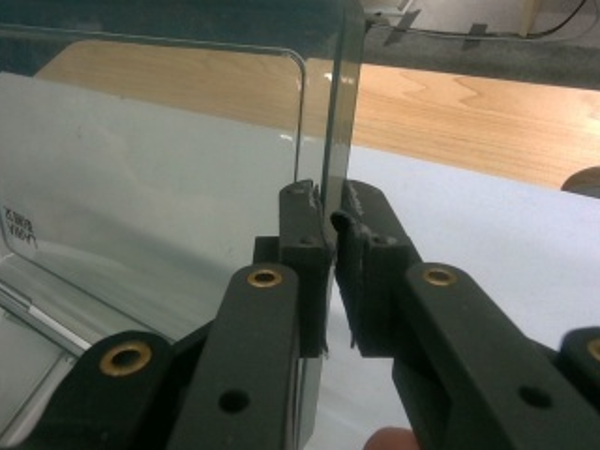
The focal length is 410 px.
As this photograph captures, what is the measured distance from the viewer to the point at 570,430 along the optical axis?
4.4 centimetres

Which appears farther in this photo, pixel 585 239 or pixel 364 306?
pixel 585 239

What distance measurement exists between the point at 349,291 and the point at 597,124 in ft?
0.78

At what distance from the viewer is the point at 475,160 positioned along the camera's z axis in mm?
249

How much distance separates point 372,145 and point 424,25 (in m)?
1.43

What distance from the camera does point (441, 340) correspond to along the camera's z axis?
0.06 metres

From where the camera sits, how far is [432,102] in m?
0.28

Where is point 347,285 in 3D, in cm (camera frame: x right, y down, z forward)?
(1.0, 1.3, 8.9)

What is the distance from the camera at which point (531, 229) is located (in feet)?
0.63

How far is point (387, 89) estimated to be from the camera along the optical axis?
0.30 m

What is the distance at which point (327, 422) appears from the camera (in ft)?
0.55

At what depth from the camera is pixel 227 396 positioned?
0.163 feet

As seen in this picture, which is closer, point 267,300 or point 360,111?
point 267,300

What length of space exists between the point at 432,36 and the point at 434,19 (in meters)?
0.10

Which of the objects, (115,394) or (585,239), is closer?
(115,394)

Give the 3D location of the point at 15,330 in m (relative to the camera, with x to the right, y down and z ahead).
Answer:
(-0.138, 0.052, 0.196)

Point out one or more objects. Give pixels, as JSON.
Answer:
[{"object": "lid", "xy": [134, 158]}]

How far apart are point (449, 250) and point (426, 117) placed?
0.389 feet
